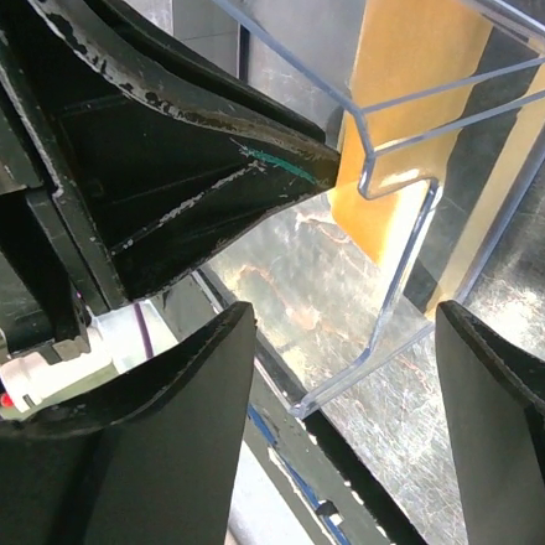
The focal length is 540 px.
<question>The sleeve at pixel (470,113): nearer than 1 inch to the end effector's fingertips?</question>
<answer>Nope.</answer>
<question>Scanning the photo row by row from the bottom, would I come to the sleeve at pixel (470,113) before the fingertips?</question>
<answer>Nope.</answer>
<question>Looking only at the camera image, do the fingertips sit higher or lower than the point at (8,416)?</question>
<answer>Higher.</answer>
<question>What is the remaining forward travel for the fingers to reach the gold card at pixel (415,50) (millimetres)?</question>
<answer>Approximately 50 millimetres.</answer>
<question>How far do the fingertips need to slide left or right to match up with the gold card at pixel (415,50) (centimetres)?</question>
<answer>1.9 centimetres right.</answer>
